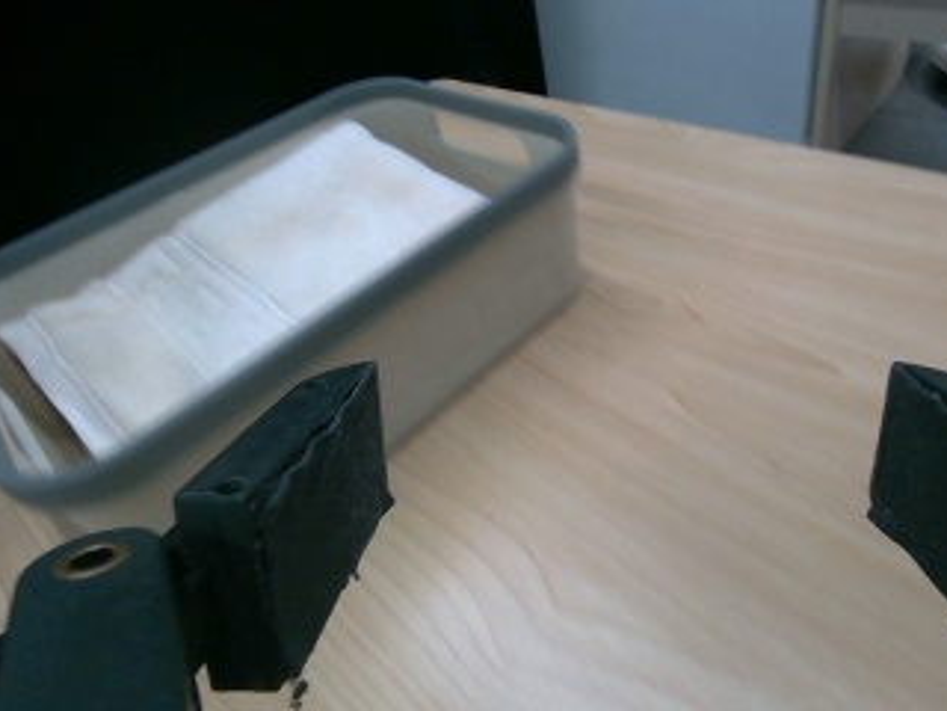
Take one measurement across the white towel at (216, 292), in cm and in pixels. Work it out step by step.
Physical size ≈ 20.7 cm
Endpoints: (48, 394), (423, 168)
Apparent size = sqrt((423 - 48)^2 + (394 - 168)^2) = 438 px
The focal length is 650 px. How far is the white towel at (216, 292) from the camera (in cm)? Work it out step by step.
Distance from the camera = focal length * physical size / apparent size = 650 * 20.7 / 438 = 30.7 cm
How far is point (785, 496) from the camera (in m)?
0.25
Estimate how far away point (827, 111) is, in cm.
138.2
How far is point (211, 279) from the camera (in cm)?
31.3
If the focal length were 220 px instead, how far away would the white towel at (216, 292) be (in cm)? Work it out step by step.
Distance from the camera = focal length * physical size / apparent size = 220 * 20.7 / 438 = 10.4 cm
